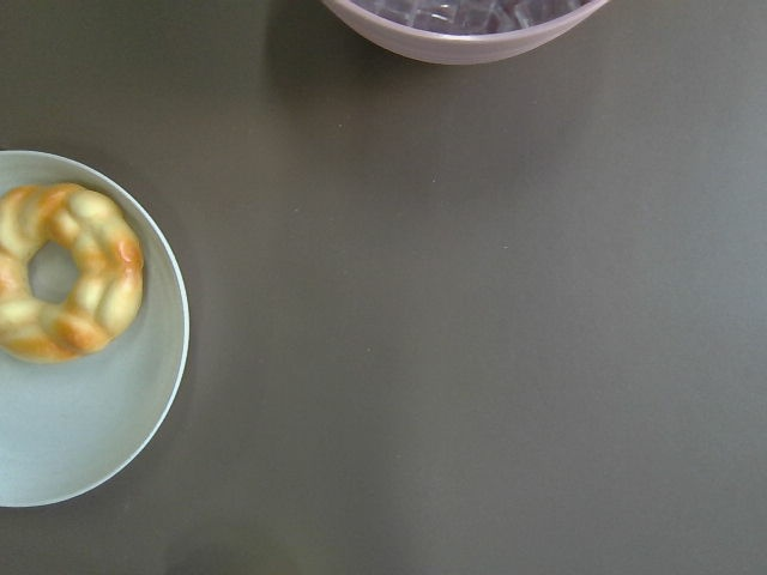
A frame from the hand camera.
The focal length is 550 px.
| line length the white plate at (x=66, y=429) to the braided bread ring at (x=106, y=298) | 9 centimetres |
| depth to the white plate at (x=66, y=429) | 33 centimetres |
